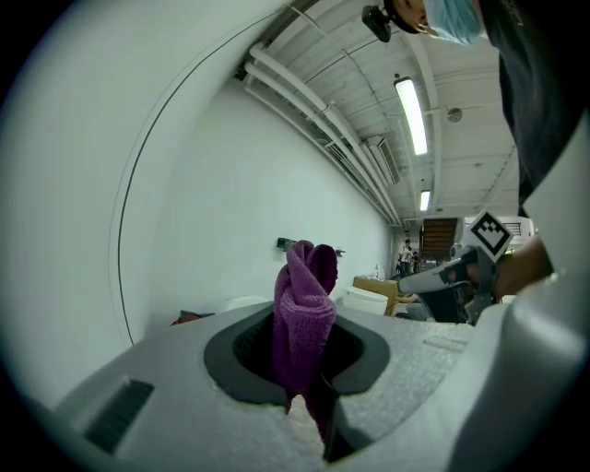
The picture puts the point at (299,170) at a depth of 1.64 m.
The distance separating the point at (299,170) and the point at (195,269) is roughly 1.52 m.
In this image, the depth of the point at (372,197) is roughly 3.23 m.
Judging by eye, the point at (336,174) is 2.23 m from the camera.
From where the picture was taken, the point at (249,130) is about 1.17 m away.
